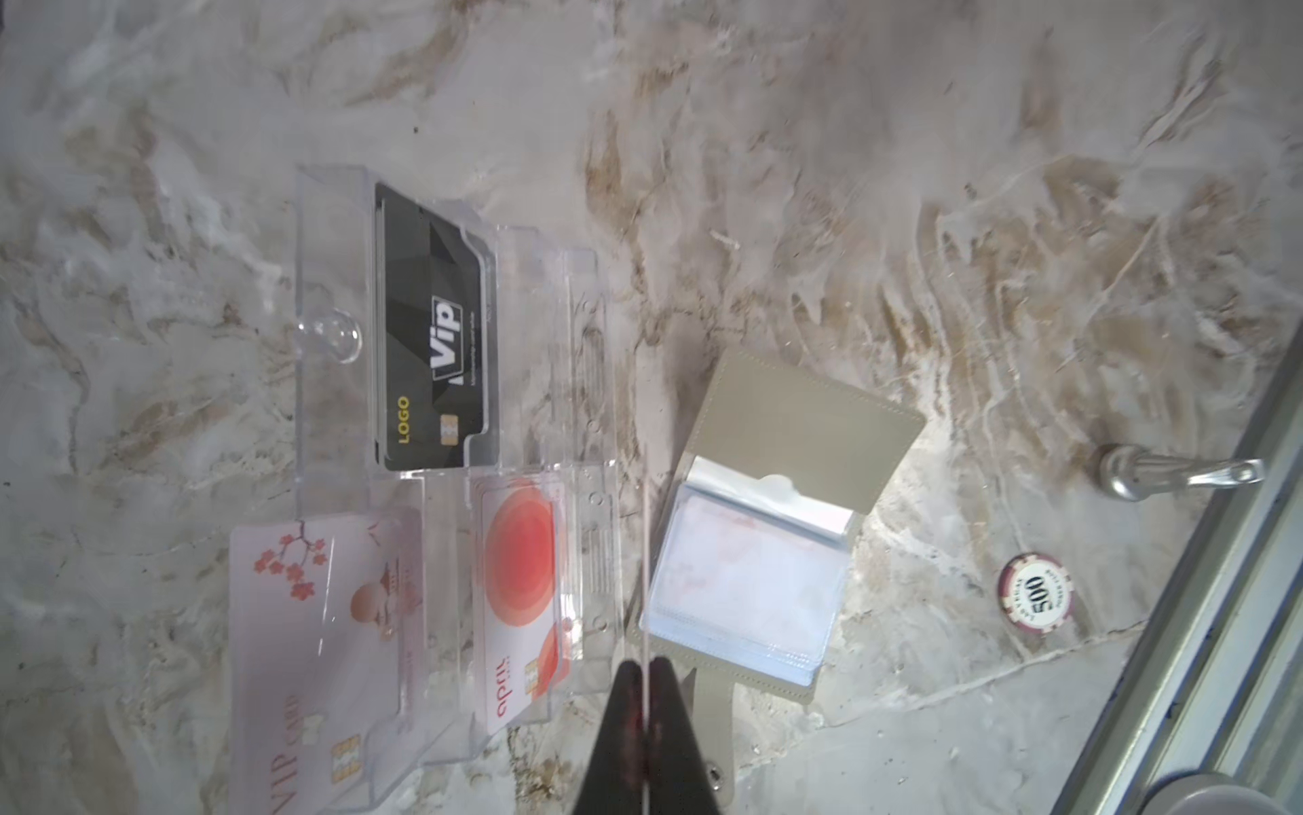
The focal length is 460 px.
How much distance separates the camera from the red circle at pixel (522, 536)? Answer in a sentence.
I'd estimate 19.3cm.

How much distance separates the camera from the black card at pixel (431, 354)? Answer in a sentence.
I'd estimate 17.1cm.

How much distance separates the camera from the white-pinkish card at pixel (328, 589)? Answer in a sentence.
I'd estimate 14.9cm.

